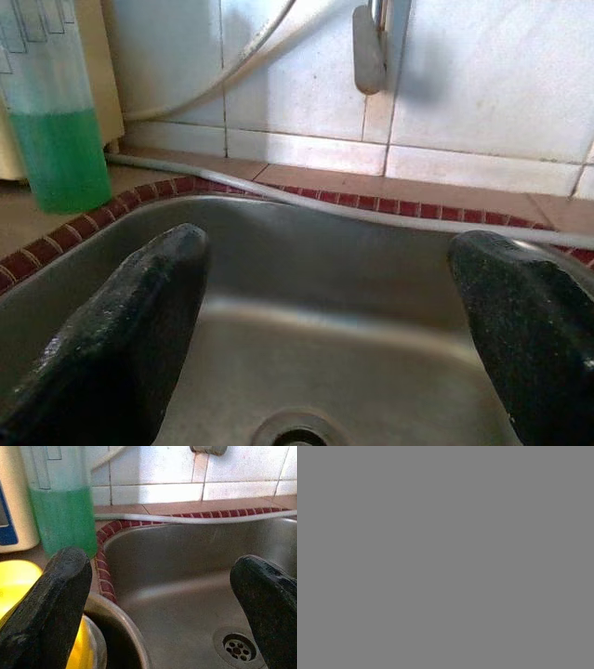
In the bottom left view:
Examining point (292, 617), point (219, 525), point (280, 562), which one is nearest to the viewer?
point (292, 617)

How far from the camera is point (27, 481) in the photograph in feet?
0.669

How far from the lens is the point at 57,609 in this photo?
0.066 m

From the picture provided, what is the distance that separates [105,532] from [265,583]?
0.276m

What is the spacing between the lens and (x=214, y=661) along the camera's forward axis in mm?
339

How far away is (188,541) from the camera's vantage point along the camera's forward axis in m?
0.401

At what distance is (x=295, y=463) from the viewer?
0.499 metres

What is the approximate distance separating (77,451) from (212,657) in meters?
0.328

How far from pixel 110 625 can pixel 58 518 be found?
0.124 meters

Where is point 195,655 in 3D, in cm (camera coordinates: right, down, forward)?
(7.1, 14.8, 34.5)

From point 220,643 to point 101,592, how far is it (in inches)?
9.56

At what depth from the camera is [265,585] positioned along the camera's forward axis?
0.260ft

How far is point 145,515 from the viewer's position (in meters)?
0.365

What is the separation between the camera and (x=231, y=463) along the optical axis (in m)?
0.452

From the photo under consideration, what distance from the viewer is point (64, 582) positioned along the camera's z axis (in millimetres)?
72

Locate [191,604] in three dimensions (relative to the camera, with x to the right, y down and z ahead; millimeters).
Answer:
(81, 88, 425)

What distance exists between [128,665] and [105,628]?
3.1 cm

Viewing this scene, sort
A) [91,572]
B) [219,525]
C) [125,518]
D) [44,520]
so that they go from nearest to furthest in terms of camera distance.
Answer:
[91,572] < [44,520] < [125,518] < [219,525]

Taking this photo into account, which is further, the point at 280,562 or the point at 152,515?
the point at 280,562

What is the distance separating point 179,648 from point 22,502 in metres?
0.291

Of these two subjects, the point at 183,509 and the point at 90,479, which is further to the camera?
the point at 183,509

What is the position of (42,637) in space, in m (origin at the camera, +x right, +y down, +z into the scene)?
(-0.028, 0.021, 0.060)

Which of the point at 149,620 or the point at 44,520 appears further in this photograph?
the point at 149,620
